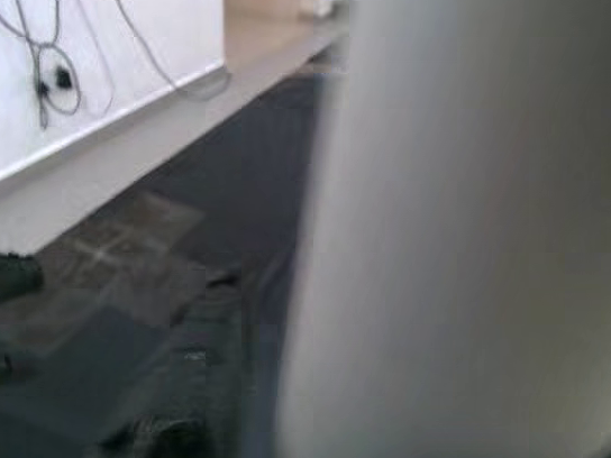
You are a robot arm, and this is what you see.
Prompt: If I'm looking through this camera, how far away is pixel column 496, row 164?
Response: about 3.8 cm

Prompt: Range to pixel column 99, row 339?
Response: about 22.9 cm

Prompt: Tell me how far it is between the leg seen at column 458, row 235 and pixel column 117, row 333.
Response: about 22.6 cm

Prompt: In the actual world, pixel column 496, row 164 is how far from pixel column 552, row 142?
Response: about 0.4 cm

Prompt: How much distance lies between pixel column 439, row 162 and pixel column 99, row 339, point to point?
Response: about 22.9 cm

